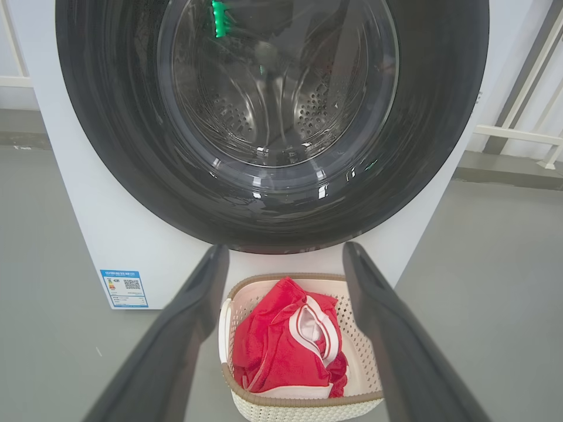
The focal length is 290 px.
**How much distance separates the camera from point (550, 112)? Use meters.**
1.312 m.

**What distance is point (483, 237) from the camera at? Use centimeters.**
109.4 cm.

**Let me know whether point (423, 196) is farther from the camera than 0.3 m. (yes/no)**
Yes.

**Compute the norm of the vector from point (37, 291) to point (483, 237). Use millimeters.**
1411 mm.

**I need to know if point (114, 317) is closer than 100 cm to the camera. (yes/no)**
Yes.

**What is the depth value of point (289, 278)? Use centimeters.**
53.5 cm.

